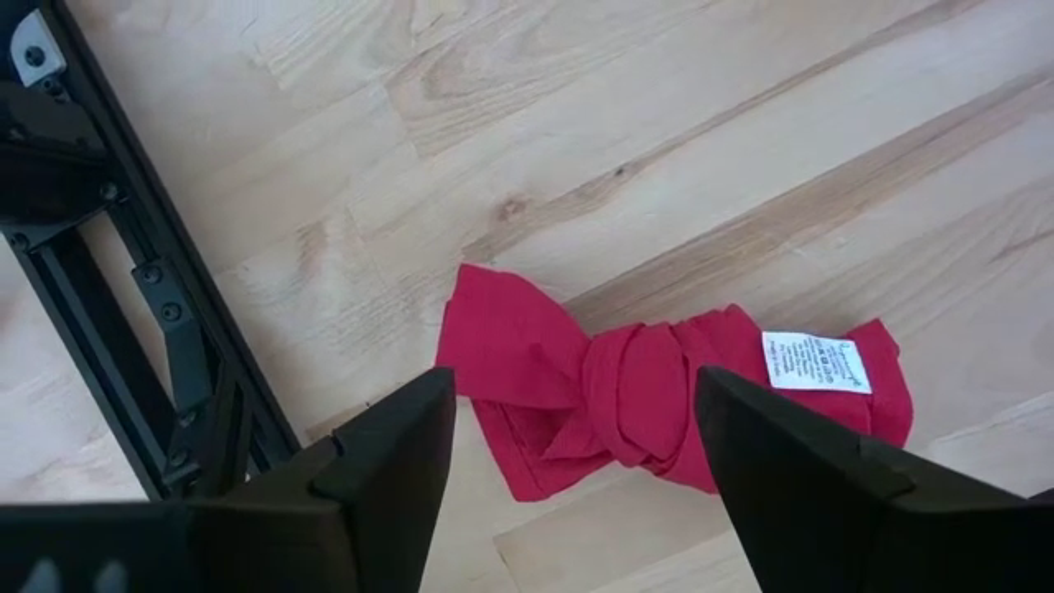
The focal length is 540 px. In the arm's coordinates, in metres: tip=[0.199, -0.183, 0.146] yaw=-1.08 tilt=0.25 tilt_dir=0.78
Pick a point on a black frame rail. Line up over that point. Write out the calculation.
Black frame rail: pixel (165, 313)
Spot straight below the gripper: (576, 304)
Offset right in the picture ≈ -0.197 m
Offset up in the picture ≈ -0.002 m
Picture right, in the arm's axes = (cos(yaw), sin(yaw)) = (cos(-1.08), sin(-1.08)) = (0.471, -0.882)
Picture up, in the arm's axes = (-sin(yaw), cos(yaw)) = (0.882, 0.471)
Move = offset right × picture right + offset up × picture up = -0.197 × (0.471, -0.882) + (-0.002) × (0.882, 0.471) = (-0.095, 0.173) m
Target = tip + move = (0.199, -0.183) + (-0.095, 0.173) = (0.104, -0.010) m
Length of the move = √((-0.095)² + 0.173²) = 0.197 m
Already lined up (within 0.02 m)? 0.197 ≥ 0.02, so no
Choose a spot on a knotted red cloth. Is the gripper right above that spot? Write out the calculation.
Knotted red cloth: pixel (661, 396)
Spot straight below the gripper: (576, 304)
Offset right in the picture ≈ 0.034 m
Offset up in the picture ≈ -0.032 m
Picture right, in the arm's axes = (cos(yaw), sin(yaw)) = (cos(-1.08), sin(-1.08)) = (0.471, -0.882)
Picture up, in the arm's axes = (-sin(yaw), cos(yaw)) = (0.882, 0.471)
Move = offset right × picture right + offset up × picture up = 0.034 × (0.471, -0.882) + (-0.032) × (0.882, 0.471) = (-0.012, -0.045) m
Target = tip + move = (0.199, -0.183) + (-0.012, -0.045) = (0.187, -0.228) m
Length of the move = √((-0.012)² + (-0.045)²) = 0.047 m
Lined up (within 0.02 m)? 0.047 ≥ 0.02, so no
